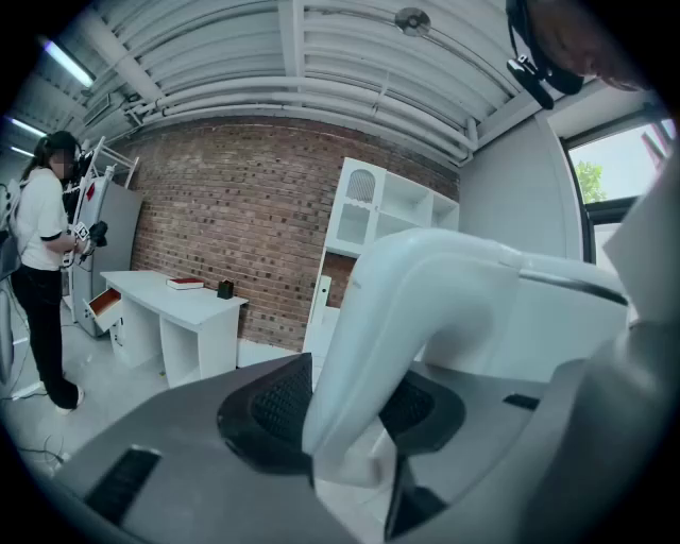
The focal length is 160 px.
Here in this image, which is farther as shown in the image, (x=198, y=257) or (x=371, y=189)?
(x=198, y=257)

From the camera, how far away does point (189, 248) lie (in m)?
1.171

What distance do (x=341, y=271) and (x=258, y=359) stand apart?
3.590 feet

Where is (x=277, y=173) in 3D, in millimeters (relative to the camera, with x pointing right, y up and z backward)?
(-542, 879, -1243)

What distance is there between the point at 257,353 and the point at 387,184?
181.9 cm

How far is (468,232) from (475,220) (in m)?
0.140

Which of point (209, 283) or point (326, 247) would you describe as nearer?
point (326, 247)

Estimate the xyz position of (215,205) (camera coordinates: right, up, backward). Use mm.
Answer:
(-1126, 611, -1185)

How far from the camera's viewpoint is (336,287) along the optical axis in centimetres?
135.4

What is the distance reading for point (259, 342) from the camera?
1295 millimetres

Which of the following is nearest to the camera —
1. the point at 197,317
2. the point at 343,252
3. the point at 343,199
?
the point at 197,317

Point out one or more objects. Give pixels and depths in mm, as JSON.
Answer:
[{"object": "curved white handle", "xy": [425, 308], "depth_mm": 53}]

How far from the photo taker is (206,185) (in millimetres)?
1158

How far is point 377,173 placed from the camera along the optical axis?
101.2cm

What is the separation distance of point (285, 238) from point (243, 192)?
584 millimetres

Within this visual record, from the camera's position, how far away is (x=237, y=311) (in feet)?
3.630

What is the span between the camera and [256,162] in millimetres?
1210

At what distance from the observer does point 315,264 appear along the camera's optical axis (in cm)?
132.5
